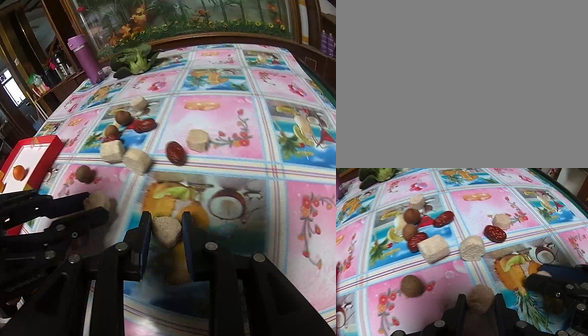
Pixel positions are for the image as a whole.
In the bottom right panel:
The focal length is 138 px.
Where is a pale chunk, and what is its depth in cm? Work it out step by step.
Position in the image: (480, 299)
Endpoints: (471, 311), (489, 287)
Apparent size = sqrt((489 - 471)^2 + (311 - 287)^2) = 30 px
True size: about 2.5 cm
Distance = focal length * true size / apparent size = 138 * 2.5 / 30 = 11.5 cm
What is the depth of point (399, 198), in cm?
20.8
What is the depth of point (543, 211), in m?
0.229
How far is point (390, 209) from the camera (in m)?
0.189
